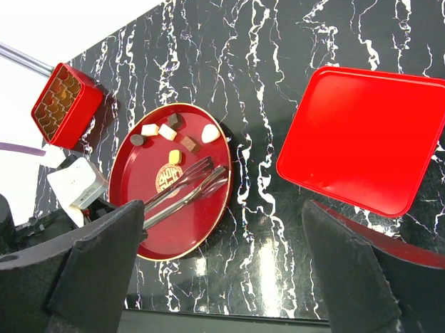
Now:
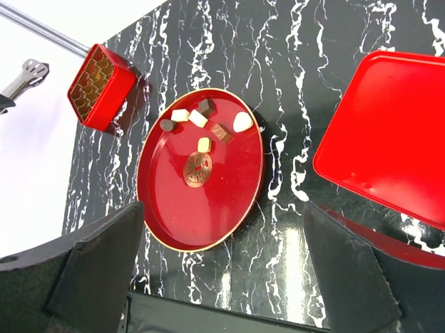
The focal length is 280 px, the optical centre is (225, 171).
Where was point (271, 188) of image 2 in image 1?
[240, 193]
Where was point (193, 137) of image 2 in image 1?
[164, 150]
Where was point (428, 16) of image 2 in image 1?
[363, 37]
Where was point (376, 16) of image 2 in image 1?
[321, 36]
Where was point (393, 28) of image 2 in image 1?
[336, 47]
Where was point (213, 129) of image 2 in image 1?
[183, 142]
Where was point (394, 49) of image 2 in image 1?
[338, 65]
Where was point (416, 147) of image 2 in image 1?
[362, 148]
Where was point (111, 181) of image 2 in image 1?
hidden
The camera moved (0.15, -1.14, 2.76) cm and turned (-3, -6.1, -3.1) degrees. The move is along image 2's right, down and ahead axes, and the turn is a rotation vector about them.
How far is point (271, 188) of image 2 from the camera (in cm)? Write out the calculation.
Match in image 1: (240, 193)
Lens distortion: small
Corrected for the turn = (240, 193) rotated by (3, 6.1, 3.1) degrees = (269, 180)
Disparity in y = 180 − 188 = -8 px, too small to triangulate
Depth ≈ 43.6 cm
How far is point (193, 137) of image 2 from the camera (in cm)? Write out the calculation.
Match in image 1: (164, 150)
Lens distortion: small
Corrected for the turn = (164, 150) rotated by (3, 6.1, 3.1) degrees = (196, 133)
Disparity in y = 133 − 137 = -4 px, too small to triangulate
Depth ≈ 55.1 cm
